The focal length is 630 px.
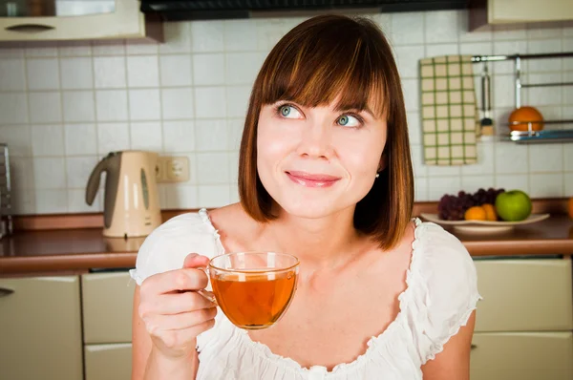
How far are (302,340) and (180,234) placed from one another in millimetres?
309

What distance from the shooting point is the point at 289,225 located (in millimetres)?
1253

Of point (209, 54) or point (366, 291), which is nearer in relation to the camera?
point (366, 291)

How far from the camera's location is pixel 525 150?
8.31 feet

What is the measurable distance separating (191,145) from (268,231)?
1.34 m

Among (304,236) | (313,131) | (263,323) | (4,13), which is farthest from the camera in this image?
(4,13)

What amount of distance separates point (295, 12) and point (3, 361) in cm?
161

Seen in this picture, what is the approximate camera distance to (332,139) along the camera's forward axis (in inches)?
41.2

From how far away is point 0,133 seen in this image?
2.53 meters

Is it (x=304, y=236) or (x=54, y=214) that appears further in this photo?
(x=54, y=214)

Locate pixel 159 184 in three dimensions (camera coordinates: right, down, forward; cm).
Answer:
(-51, -2, 254)

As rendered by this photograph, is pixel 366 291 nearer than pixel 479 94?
Yes

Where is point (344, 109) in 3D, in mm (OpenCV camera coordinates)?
(96, -134, 1057)

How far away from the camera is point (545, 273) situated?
1915mm

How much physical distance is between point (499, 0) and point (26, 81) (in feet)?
5.92

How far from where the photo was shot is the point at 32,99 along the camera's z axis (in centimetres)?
252

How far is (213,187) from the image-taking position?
256cm

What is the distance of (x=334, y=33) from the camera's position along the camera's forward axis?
1086 mm

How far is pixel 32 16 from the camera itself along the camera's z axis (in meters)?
2.13

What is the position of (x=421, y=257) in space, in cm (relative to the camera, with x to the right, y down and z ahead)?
(27, 13, 127)

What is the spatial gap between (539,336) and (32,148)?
1.98 m

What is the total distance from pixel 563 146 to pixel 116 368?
6.14 feet

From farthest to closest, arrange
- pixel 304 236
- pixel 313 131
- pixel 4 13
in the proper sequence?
pixel 4 13
pixel 304 236
pixel 313 131
